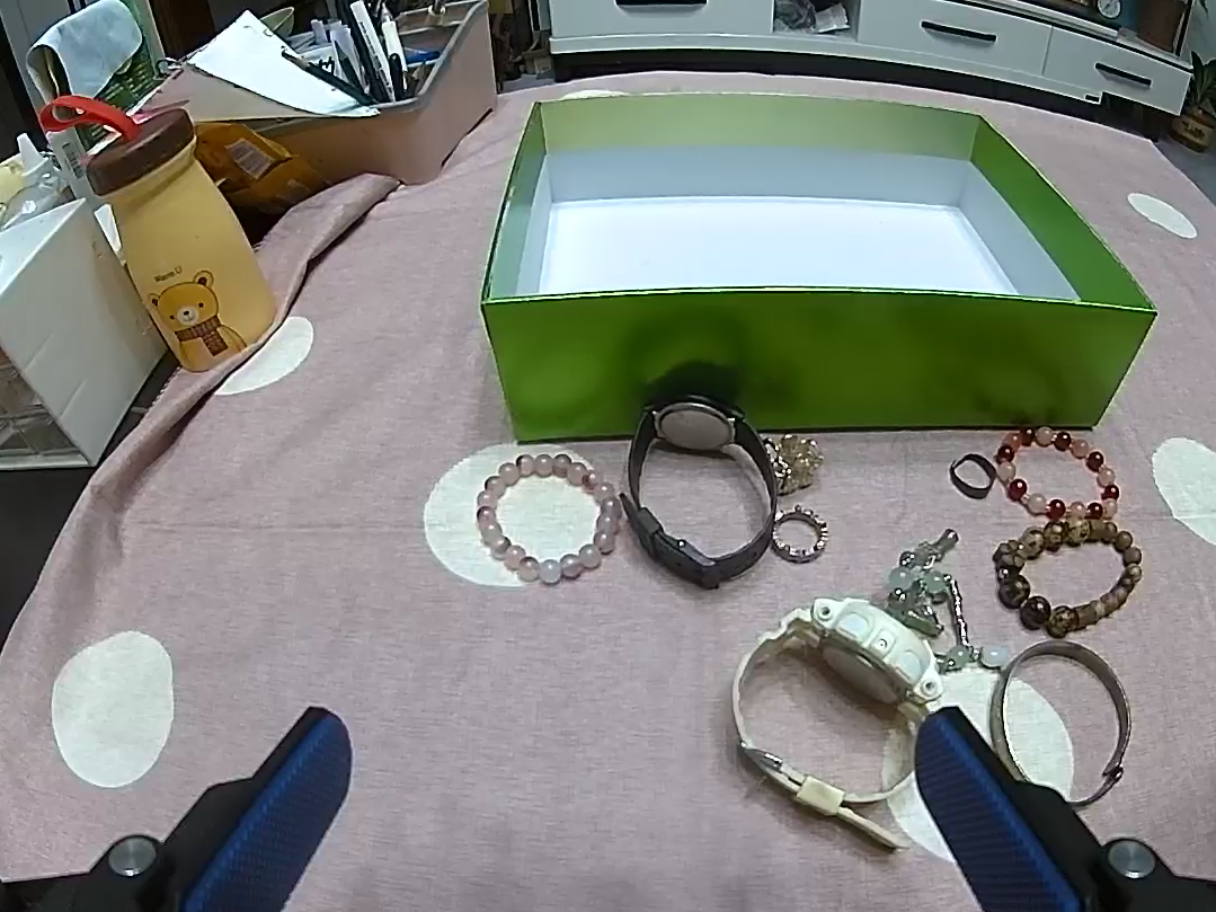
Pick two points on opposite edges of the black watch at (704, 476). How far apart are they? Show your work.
True size ≈ 6.8 cm
Edges: (683, 579), (719, 403)
Apparent size = sqrt((719 - 683)^2 + (579 - 403)^2) = 180 px
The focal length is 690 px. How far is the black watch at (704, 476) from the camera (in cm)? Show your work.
Depth = focal length * true size / apparent size = 690 * 6.8 / 180 = 26.1 cm
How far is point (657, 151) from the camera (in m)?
0.374
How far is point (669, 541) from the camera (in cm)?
23.5
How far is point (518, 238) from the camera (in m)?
0.291
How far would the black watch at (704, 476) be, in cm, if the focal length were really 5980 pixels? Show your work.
Depth = focal length * true size / apparent size = 5980 * 6.8 / 180 = 225.9 cm
